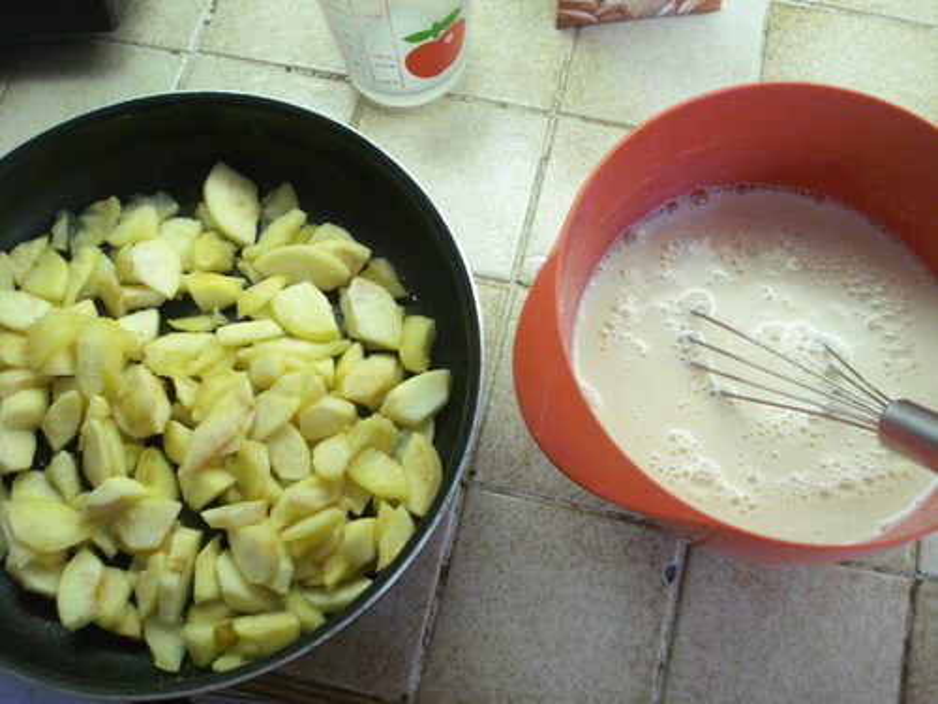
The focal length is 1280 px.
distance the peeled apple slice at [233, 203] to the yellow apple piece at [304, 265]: 5.5 cm
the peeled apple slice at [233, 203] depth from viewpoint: 65.0 cm
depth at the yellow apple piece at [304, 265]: 62.9 cm
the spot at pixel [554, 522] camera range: 62.8 cm
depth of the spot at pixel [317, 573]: 58.8 cm
